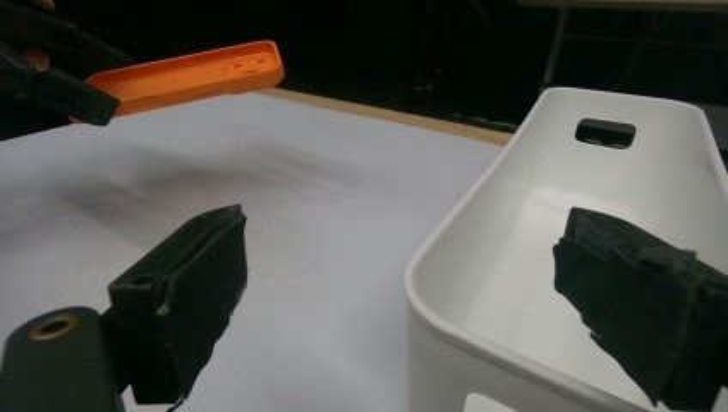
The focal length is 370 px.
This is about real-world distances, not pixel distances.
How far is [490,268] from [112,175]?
37.2cm

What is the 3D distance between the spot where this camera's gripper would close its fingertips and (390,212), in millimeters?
209

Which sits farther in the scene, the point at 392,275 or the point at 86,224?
the point at 86,224

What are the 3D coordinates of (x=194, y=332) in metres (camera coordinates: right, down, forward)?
(-0.032, 0.024, 0.070)

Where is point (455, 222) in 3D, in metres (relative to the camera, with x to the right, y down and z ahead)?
(0.036, 0.006, 0.145)

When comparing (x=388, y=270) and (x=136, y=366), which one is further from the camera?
(x=388, y=270)

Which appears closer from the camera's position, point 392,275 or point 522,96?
point 392,275

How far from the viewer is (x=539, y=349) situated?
0.201 m

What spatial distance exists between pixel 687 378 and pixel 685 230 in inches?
7.37

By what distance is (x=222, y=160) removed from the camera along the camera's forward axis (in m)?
0.408

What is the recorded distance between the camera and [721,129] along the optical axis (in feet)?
4.247

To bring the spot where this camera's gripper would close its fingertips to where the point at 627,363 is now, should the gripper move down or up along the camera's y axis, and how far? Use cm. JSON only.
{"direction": "down", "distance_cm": 2.3}

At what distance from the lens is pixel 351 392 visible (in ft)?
0.606

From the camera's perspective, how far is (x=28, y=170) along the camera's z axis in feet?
1.274

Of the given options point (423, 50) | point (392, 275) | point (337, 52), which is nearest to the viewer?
point (392, 275)

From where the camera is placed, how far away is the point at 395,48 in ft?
4.855

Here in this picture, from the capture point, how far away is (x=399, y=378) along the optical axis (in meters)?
0.191

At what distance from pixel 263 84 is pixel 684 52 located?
5.941ft

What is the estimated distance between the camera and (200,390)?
0.186 meters

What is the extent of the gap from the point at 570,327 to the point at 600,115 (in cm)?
17.4

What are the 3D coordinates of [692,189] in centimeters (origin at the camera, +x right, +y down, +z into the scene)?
(18.7, -0.9, 21.0)

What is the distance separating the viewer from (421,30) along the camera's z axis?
1.831 metres

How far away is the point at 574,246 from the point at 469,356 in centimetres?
3.8

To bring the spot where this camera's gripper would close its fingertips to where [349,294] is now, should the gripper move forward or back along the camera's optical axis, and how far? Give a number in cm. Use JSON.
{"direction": "forward", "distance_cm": 12.9}

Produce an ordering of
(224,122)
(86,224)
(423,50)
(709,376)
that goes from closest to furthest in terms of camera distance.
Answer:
(709,376) < (86,224) < (224,122) < (423,50)

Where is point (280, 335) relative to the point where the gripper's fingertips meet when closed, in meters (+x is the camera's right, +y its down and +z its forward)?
(-0.056, 0.067, 0.102)

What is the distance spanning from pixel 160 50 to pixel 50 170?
0.937 meters
